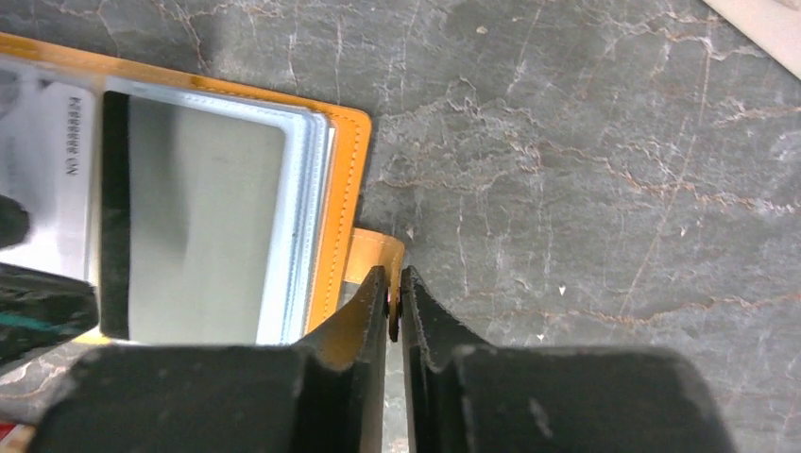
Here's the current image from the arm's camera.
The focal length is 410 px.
With respect to the gripper tips, the lateral displacement of the card holder located at (349, 249) is 17 mm left.
Along the camera's viewing axis, the card holder located at (349, 249) is 151 mm out.
